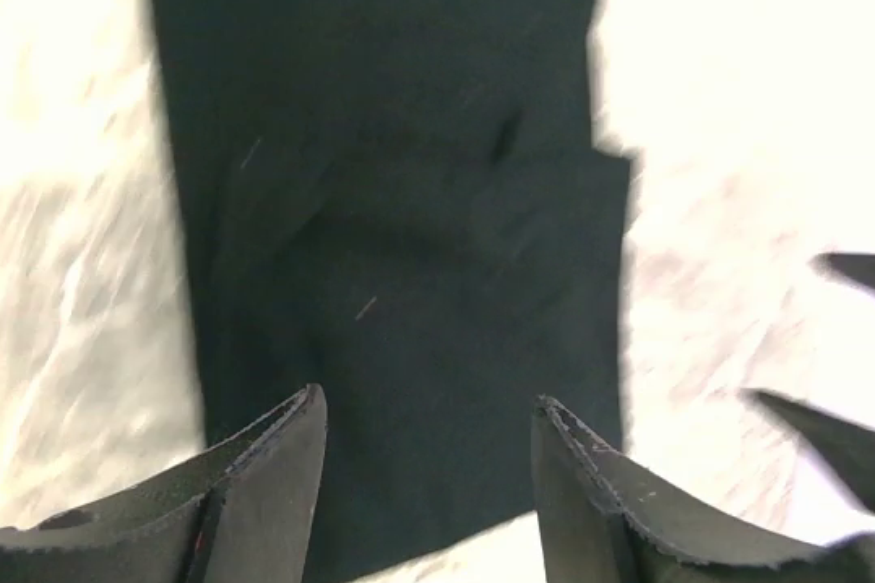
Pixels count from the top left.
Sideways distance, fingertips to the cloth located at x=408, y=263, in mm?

Left by 19 millimeters

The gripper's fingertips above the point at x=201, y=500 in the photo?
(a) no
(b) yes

b

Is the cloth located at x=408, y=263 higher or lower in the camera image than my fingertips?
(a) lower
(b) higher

b

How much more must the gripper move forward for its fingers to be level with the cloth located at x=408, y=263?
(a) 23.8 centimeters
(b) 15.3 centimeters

b

